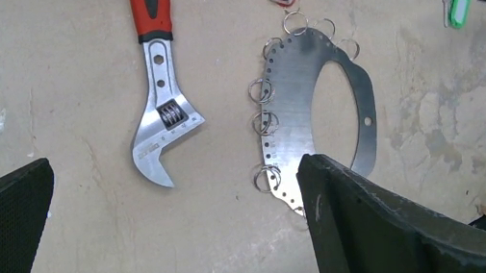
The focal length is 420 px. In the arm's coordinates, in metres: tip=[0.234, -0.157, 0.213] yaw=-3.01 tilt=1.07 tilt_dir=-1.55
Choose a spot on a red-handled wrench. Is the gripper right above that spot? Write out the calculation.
Red-handled wrench: at (171, 118)
Spot straight below the gripper: (143, 174)
Gap right in the picture ≈ 0.022 m
Gap up in the picture ≈ 0.045 m
Picture right, in the arm's axes = (cos(yaw), sin(yaw)) = (cos(-3.01), sin(-3.01)) = (-0.991, -0.131)
Picture up, in the arm's axes = (-sin(yaw), cos(yaw)) = (0.131, -0.991)
Move = gap right × picture right + gap up × picture up = 0.022 × (-0.991, -0.131) + 0.045 × (0.131, -0.991) = (-0.016, -0.047) m
New position = tip + move = (0.234, -0.157) + (-0.016, -0.047) = (0.218, -0.204) m
Length of the move = √((-0.016)² + (-0.047)²) = 0.050 m
Lined up (within 0.02 m)? 0.050 ≥ 0.02, so no
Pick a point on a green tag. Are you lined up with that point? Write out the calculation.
Green tag: at (460, 3)
Spot straight below the gripper: (143, 174)
Gap right in the picture ≈ 0.336 m
Gap up in the picture ≈ 0.185 m
Picture right, in the arm's axes = (cos(yaw), sin(yaw)) = (cos(-3.01), sin(-3.01)) = (-0.991, -0.131)
Picture up, in the arm's axes = (-sin(yaw), cos(yaw)) = (0.131, -0.991)
Move = gap right × picture right + gap up × picture up = 0.336 × (-0.991, -0.131) + 0.185 × (0.131, -0.991) = (-0.309, -0.227) m
New position = tip + move = (0.234, -0.157) + (-0.309, -0.227) = (-0.075, -0.384) m
Length of the move = √((-0.309)² + (-0.227)²) = 0.383 m
Lined up (within 0.02 m)? 0.383 ≥ 0.02, so no
